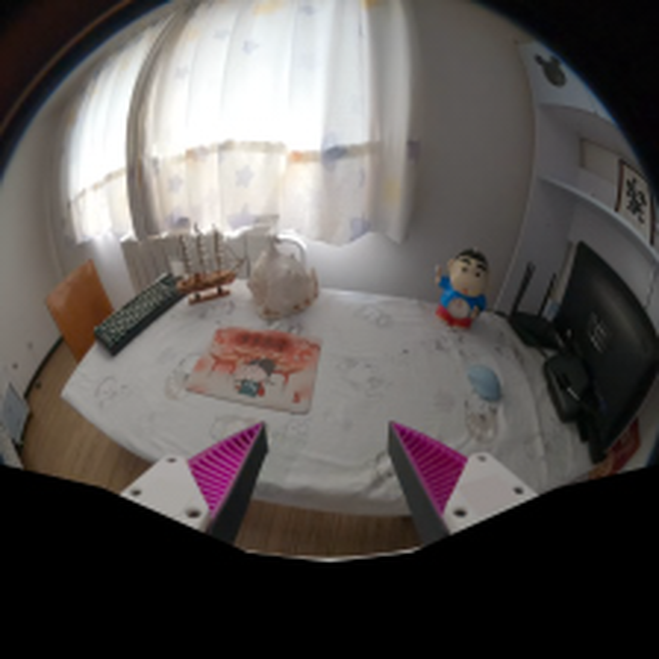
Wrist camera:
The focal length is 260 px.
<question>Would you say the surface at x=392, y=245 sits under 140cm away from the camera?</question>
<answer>Yes.</answer>
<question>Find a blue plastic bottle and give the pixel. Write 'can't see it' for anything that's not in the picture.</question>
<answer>can't see it</answer>
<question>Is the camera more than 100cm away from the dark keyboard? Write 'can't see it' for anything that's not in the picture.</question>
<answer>No.</answer>
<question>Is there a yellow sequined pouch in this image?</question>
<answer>No.</answer>
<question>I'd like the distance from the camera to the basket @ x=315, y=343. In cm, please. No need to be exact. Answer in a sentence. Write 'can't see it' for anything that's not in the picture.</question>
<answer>can't see it</answer>
